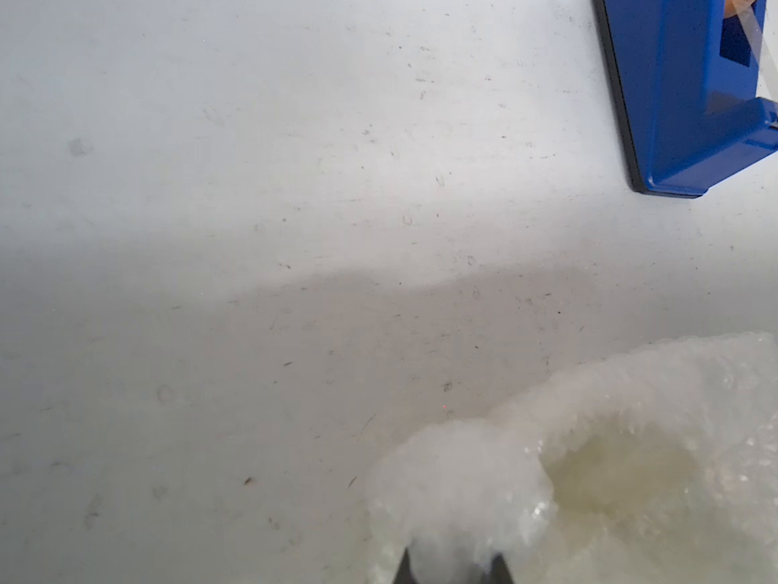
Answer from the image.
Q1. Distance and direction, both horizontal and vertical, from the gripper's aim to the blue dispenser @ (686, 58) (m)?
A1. 0.118 m right and 0.087 m up to line up with the blue dispenser @ (686, 58).

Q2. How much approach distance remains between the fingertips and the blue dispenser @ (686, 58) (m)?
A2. Close to 0.188 m.

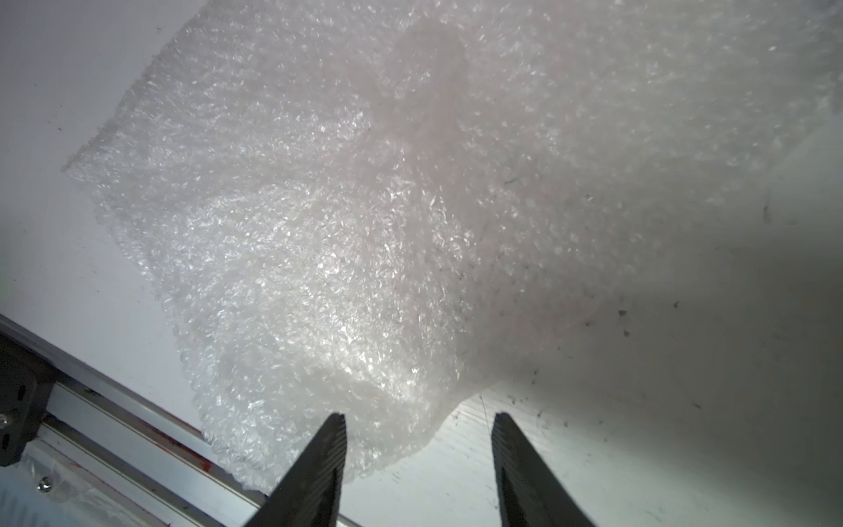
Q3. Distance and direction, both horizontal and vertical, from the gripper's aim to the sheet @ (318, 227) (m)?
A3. 0.063 m left and 0.024 m up to line up with the sheet @ (318, 227).

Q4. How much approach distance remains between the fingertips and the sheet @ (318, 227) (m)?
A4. Close to 0.109 m.

